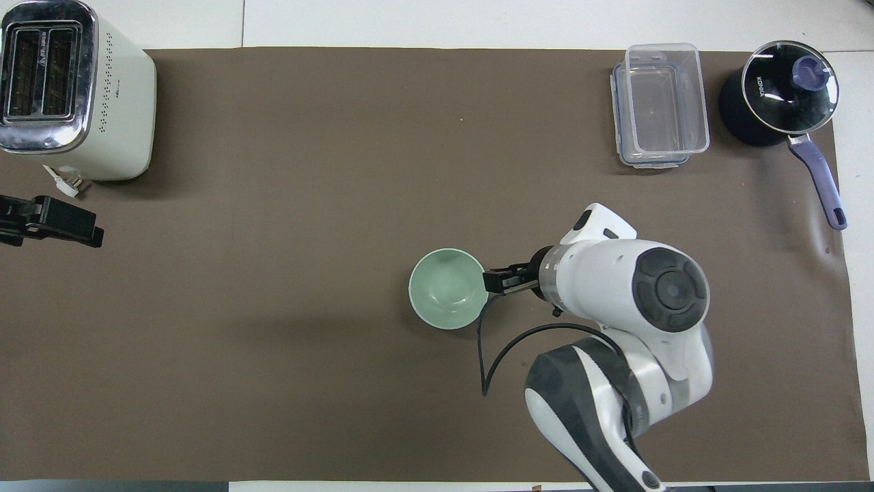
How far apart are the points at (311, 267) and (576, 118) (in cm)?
56.9
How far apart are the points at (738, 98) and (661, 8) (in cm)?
24.0
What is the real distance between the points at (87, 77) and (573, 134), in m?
0.812
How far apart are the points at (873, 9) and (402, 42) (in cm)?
91.8
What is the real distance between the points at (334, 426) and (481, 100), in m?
0.652
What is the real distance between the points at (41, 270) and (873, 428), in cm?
150.6
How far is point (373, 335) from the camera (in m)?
0.841
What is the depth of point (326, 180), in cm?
87.5
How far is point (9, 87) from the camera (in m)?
0.715
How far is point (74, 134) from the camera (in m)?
0.701
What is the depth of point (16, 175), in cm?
88.0
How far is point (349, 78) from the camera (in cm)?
89.4
